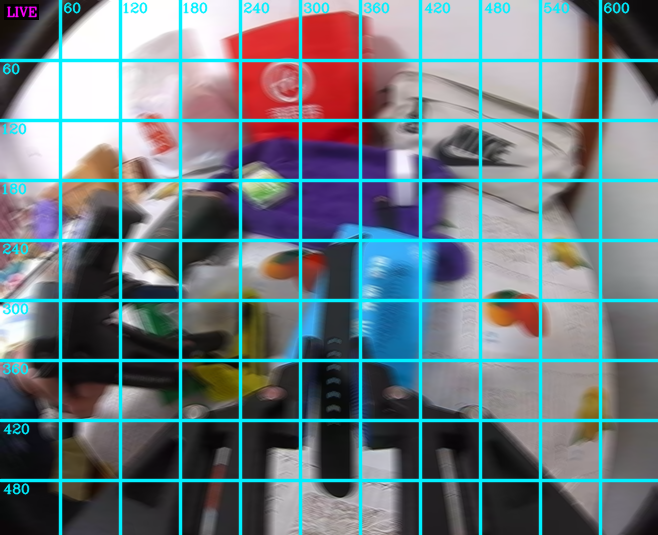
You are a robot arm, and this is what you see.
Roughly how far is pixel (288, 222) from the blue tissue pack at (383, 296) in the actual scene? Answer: Around 15 centimetres, point to point.
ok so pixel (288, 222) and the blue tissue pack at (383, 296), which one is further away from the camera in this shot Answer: Probably pixel (288, 222).
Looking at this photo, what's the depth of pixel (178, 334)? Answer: 22 centimetres or so.
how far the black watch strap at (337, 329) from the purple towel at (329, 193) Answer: I'd say 28 centimetres.
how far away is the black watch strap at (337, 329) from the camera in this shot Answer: It's about 12 centimetres away.
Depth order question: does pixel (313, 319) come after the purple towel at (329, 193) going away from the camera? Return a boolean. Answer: False
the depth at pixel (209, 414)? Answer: Maybe 7 centimetres.
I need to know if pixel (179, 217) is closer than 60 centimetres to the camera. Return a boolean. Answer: True
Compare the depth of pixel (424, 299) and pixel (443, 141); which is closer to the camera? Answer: The closer one is pixel (424, 299).
